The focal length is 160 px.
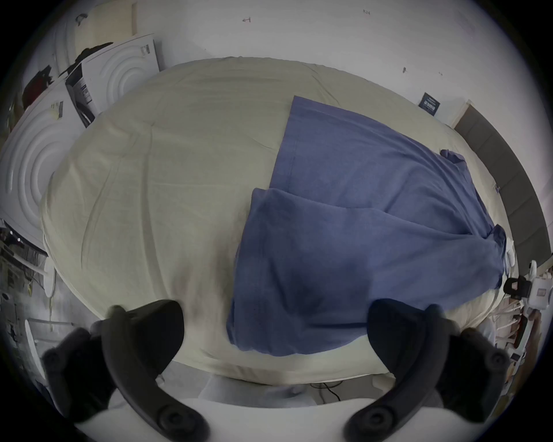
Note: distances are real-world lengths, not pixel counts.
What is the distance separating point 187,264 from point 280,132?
0.206 meters

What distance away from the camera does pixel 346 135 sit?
0.227 meters

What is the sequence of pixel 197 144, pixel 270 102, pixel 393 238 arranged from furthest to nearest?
pixel 270 102
pixel 197 144
pixel 393 238

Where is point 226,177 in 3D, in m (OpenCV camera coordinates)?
(-0.055, -0.048, 0.173)

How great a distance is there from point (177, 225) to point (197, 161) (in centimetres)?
8.7

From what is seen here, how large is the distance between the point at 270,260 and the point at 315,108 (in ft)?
0.950

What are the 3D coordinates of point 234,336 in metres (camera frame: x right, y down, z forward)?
(-0.035, 0.095, 0.111)

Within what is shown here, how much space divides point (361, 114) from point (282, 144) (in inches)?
9.31

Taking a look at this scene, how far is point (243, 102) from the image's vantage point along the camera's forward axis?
255 mm

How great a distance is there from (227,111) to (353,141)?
0.217 m

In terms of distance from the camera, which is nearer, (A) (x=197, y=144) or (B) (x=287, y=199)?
(B) (x=287, y=199)

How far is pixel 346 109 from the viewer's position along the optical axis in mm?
281

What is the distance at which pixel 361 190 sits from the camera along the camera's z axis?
0.178 m

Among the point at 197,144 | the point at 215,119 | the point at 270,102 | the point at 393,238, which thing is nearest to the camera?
the point at 393,238

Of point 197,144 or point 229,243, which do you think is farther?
point 197,144

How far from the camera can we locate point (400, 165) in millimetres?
211

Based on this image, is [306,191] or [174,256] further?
[306,191]

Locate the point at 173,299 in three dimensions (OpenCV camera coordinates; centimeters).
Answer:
(-9.4, 7.1, 12.0)

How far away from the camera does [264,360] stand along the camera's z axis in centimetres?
11.3

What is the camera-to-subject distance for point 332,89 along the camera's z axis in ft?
1.119

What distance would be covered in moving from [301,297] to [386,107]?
56.8 cm

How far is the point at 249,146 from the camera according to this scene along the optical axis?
0.646ft

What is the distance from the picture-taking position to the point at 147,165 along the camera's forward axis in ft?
0.572
